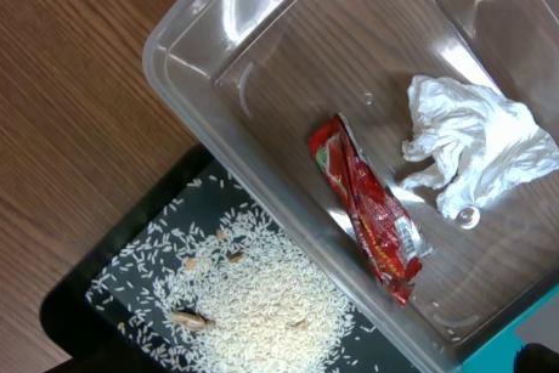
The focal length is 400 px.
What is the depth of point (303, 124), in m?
0.30
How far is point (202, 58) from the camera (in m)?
0.24
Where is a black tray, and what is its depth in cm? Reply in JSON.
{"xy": [79, 322], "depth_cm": 29.6}
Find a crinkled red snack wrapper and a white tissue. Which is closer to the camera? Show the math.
Crinkled red snack wrapper: pixel (390, 241), depth: about 29.0 cm
White tissue: pixel (485, 140), depth: about 24.7 cm
Compare the depths: 24.7 < 29.0
Closer to the camera: white tissue
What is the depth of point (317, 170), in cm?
30.3
